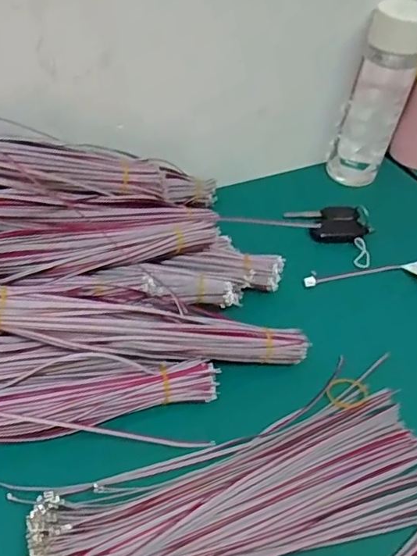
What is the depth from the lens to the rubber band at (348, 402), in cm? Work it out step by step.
Opposite edges: (325, 393), (369, 393)
Real size parallel to the image plane ≈ 3.6 cm
Size in pixels = 369 - 325 = 44 px
Focal length ≈ 550 px
Distance = focal length × real size / size in pixels = 550 × 3.6 / 44 = 45.0 cm
